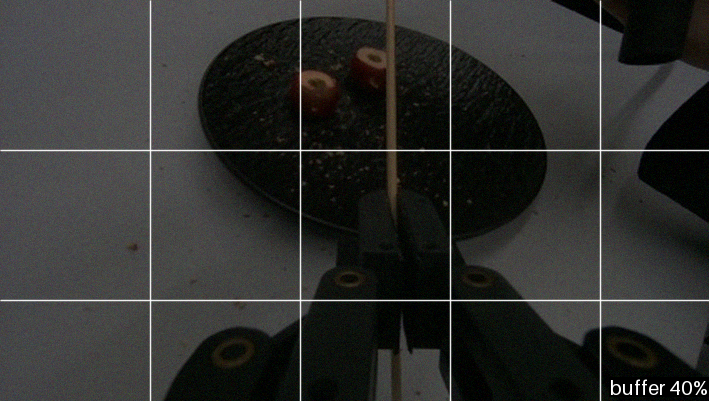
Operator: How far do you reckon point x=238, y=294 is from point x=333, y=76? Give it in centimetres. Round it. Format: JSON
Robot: {"value_cm": 17}
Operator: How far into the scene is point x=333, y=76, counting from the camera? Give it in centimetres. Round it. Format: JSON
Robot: {"value_cm": 25}
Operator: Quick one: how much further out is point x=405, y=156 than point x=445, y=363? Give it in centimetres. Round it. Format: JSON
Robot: {"value_cm": 14}
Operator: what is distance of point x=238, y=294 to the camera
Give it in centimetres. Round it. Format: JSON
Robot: {"value_cm": 15}
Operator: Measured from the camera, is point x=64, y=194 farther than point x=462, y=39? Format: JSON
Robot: {"value": false}
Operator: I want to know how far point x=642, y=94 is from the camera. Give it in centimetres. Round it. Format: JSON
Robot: {"value_cm": 34}
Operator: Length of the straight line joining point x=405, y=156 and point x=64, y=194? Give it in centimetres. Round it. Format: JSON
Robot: {"value_cm": 17}
